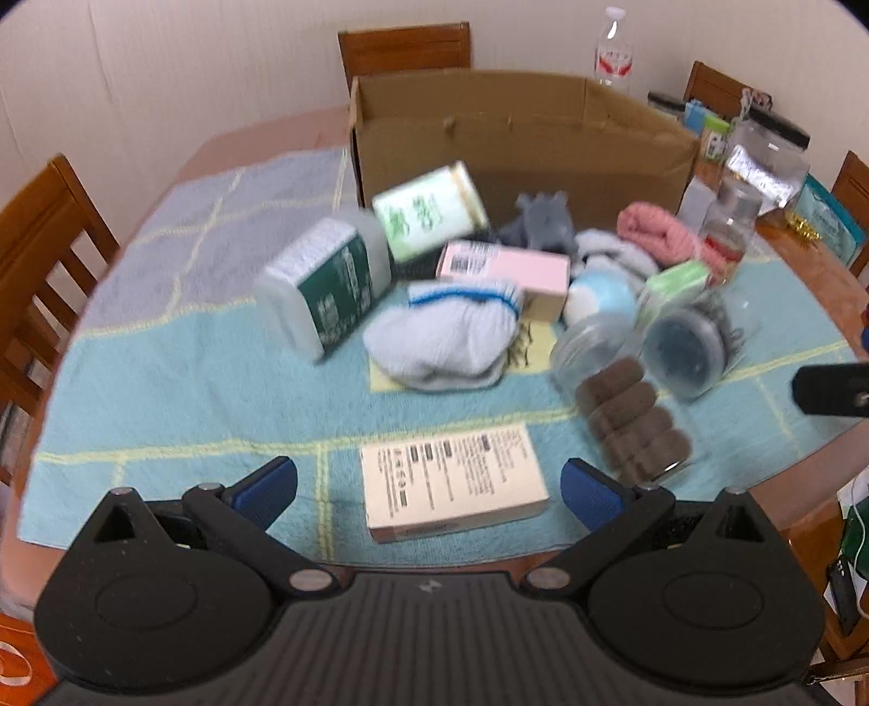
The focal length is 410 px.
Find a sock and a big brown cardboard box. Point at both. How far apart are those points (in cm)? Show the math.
Sock: pixel (451, 339), depth ~ 20.9 cm
Big brown cardboard box: pixel (529, 133), depth ~ 24.7 cm
Difference in the image plane ~ 16.2 cm
Depth difference = 24.7 - 20.9 = 3.8 cm
Straight-line distance = sqrt(difference in the image plane**2 + depth difference**2) = sqrt(16.2**2 + 3.8**2) = 16.6 cm
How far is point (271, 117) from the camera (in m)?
1.044
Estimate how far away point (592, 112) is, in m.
0.406
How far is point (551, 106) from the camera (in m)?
0.419
